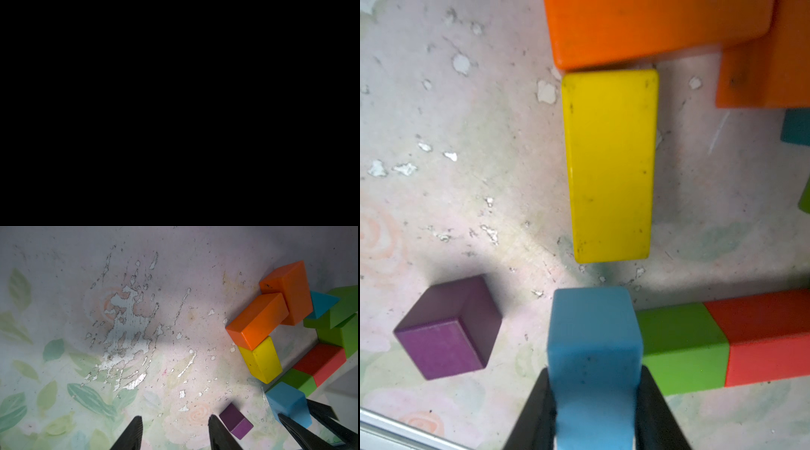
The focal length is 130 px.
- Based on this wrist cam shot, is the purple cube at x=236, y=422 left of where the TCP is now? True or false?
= False
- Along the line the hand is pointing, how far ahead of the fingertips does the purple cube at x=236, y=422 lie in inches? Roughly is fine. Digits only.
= 2
